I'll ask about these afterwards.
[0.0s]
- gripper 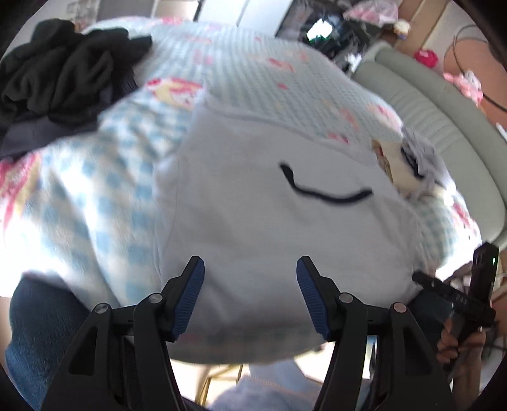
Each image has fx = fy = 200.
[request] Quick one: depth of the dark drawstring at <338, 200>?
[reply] Relative to the camera, the dark drawstring at <338, 200> sits at a depth of 23.1 cm.
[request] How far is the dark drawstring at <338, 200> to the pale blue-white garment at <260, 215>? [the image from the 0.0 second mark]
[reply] In the real scene, the dark drawstring at <338, 200> and the pale blue-white garment at <260, 215> are separated by 11.6 cm, point to point.
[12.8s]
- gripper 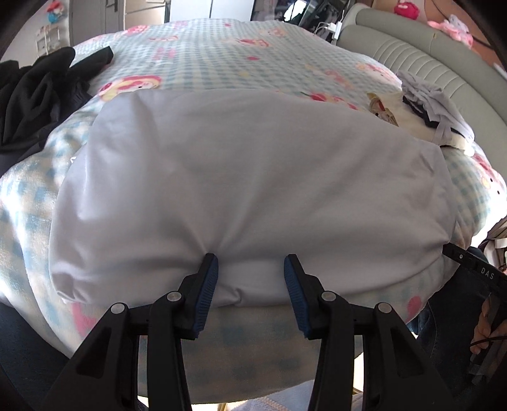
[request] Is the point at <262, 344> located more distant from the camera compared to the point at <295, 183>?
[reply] no
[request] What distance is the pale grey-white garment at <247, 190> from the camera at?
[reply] The distance between the camera and the pale grey-white garment at <247, 190> comes out to 12.2 cm.
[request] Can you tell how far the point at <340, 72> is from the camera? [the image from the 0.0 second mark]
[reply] The camera sees the point at <340, 72> at a depth of 84.6 cm.
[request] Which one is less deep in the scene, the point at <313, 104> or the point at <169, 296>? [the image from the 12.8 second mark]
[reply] Of the two, the point at <313, 104> and the point at <169, 296>, the one nearest the camera is the point at <169, 296>.
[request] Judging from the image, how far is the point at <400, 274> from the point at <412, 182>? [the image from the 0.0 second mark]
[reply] The estimated distance from the point at <412, 182> to the point at <400, 274> is 25.6 cm.
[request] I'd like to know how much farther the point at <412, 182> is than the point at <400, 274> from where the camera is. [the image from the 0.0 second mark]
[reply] The distance from the camera to the point at <412, 182> minus the distance to the point at <400, 274> comes out to 12.1 cm.
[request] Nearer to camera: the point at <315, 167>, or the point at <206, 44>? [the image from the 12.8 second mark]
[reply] Between the point at <315, 167> and the point at <206, 44>, the lens is nearest to the point at <315, 167>.
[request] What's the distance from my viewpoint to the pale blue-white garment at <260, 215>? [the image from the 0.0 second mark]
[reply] The depth of the pale blue-white garment at <260, 215> is 18.1 cm.
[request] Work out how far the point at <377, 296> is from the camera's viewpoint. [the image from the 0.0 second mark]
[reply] The camera is separated from the point at <377, 296> by 18.3 cm.
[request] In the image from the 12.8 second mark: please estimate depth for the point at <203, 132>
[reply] As far as I can tell, the point at <203, 132> is 13.4 cm from the camera.
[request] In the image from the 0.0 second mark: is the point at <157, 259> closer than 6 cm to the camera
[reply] no
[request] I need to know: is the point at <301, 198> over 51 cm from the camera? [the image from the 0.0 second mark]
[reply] no
